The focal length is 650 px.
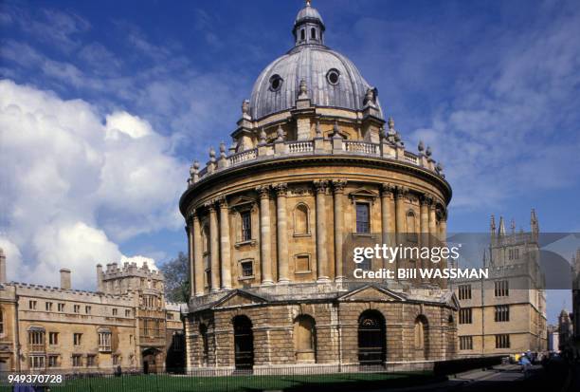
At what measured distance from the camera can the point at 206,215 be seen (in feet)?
171

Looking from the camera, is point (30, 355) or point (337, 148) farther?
point (30, 355)

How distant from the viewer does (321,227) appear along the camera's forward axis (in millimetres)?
45375

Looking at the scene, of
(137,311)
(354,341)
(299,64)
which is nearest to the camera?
(354,341)

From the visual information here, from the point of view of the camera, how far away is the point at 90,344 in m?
72.2

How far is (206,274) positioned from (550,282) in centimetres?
3017

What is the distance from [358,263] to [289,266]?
4851 mm

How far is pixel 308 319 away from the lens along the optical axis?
145 feet

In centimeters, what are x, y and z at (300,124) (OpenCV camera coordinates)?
(87, -569, 5209)

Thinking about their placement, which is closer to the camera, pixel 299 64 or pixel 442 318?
pixel 442 318

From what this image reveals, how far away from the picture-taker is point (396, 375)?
3862 centimetres

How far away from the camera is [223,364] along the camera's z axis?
45906 mm

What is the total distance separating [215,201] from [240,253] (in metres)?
4.62

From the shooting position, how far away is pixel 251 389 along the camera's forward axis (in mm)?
30578

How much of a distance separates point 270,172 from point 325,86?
12.8 meters

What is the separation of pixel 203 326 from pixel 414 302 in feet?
52.8

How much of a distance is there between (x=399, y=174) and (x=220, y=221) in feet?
45.3

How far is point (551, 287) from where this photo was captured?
170 ft

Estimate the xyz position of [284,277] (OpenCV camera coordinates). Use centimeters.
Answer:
(-36, 565, 4509)

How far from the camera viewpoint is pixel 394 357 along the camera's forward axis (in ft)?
142

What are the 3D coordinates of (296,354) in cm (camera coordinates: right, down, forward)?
(41, 1066, 4384)

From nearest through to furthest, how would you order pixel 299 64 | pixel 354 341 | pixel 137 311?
pixel 354 341 → pixel 299 64 → pixel 137 311

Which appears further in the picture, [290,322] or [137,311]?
[137,311]
